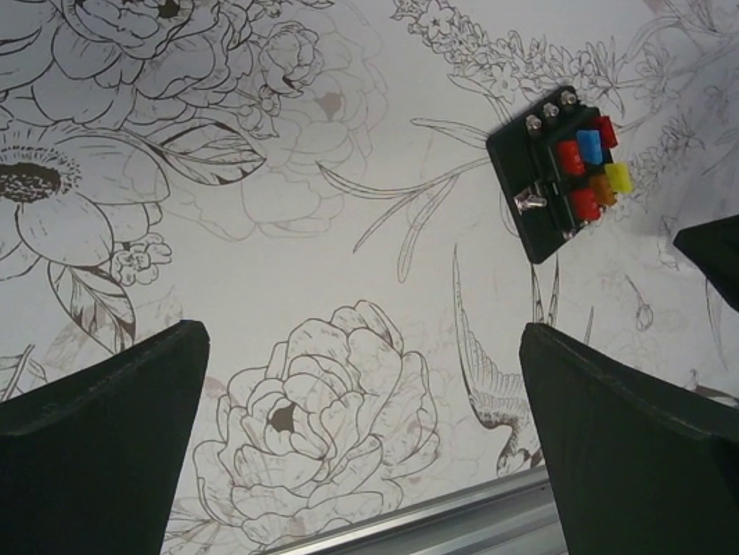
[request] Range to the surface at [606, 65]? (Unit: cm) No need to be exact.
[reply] approximately 33 cm
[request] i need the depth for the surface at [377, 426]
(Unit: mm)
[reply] approximately 301 mm
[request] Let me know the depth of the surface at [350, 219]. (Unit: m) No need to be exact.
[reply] approximately 0.27 m
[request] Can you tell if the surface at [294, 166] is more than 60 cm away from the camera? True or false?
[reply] false
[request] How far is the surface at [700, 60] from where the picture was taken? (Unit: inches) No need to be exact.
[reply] approximately 15 in
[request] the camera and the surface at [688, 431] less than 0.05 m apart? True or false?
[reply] false
